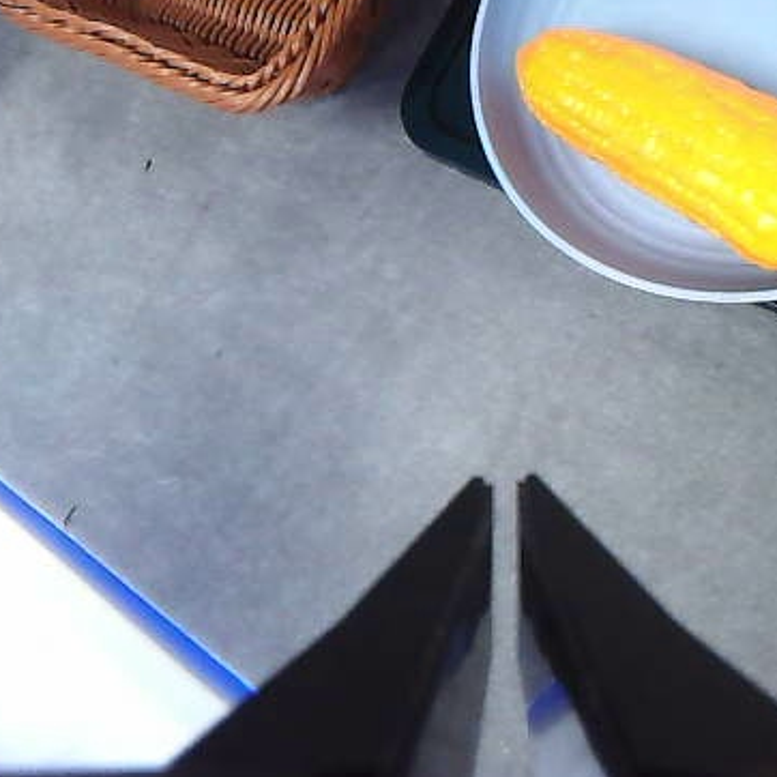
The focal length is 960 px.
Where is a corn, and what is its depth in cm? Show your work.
Position in the image: (713, 147)
Endpoints: (660, 199), (727, 77)
Apparent size = sqrt((727 - 660)^2 + (199 - 77)^2) = 139 px
Actual size ≈ 4.4 cm
Distance from the camera = focal length * actual size / apparent size = 960 * 4.4 / 139 = 30.4 cm
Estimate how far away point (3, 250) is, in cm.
47.0
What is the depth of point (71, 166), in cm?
47.0
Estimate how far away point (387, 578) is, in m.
0.092
